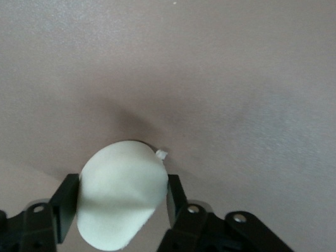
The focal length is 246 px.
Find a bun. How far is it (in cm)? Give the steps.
Position in the image: (119, 195)
Edge pixels: (81, 236), (151, 148)
Span in the image = sqrt((151 - 81)^2 + (236 - 148)^2) = 112 px
Real span ≈ 6.6 cm
Depth = focal length * real span / span in the image = 246 * 6.6 / 112 = 14.5 cm
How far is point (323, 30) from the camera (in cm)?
15.1
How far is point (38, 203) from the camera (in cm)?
12.1
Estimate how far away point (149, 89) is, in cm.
16.0
